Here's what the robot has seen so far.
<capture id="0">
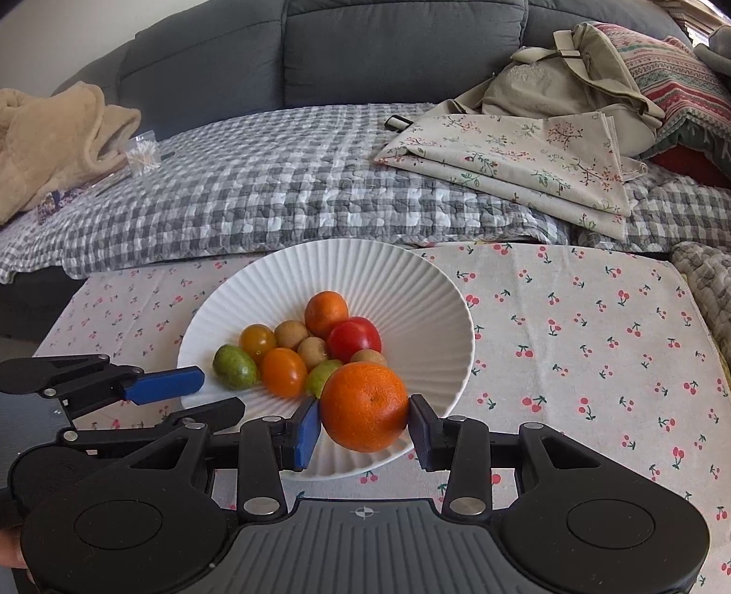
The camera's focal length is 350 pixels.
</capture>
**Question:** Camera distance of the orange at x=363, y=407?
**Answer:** 0.123 m

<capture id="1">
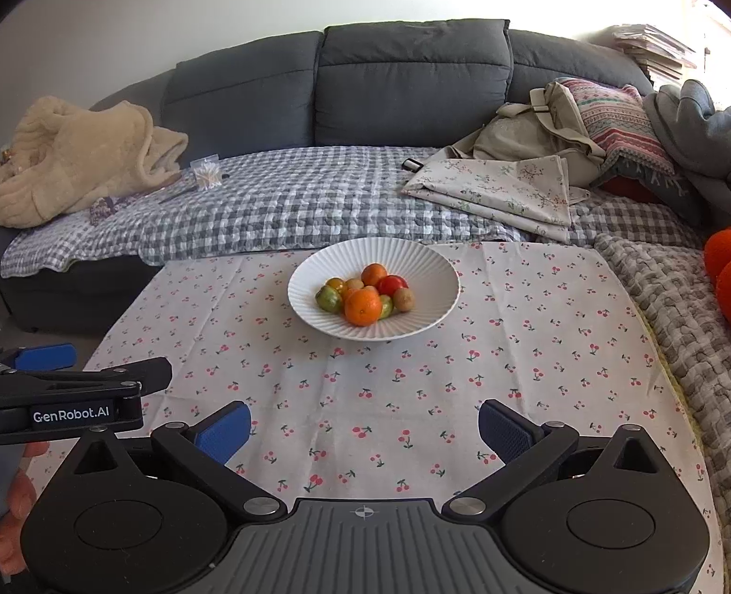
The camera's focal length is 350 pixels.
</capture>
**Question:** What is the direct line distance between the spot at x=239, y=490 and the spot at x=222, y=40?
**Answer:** 1.539 m

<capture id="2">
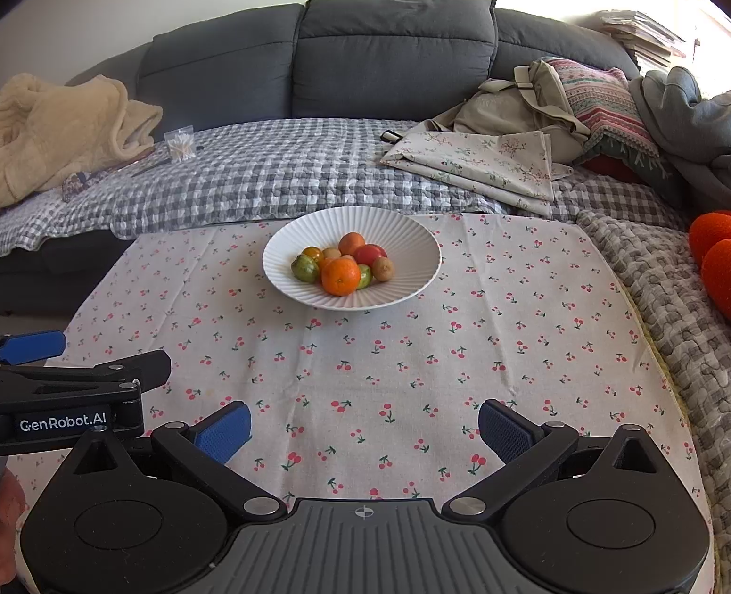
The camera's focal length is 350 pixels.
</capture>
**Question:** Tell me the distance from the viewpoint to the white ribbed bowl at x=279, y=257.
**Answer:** 0.426 m

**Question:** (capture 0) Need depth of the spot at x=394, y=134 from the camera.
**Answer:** 0.513 m

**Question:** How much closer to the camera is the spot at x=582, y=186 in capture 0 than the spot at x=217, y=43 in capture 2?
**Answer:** 0.522 m

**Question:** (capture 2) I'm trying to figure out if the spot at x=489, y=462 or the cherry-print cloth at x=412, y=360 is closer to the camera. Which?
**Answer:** the spot at x=489, y=462

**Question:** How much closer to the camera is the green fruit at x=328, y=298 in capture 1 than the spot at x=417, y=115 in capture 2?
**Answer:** 0.462 m

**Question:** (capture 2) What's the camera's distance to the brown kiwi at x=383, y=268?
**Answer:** 0.403 m

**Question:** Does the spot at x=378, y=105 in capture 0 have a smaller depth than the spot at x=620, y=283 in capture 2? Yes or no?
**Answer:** no

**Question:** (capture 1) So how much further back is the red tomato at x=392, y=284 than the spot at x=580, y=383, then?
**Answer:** 0.116 m

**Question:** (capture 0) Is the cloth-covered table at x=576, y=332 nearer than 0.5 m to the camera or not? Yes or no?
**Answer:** yes

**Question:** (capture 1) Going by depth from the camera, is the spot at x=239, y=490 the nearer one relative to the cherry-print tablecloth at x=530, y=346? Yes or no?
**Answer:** yes

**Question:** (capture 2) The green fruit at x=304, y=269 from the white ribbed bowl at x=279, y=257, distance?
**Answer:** 0.052 m

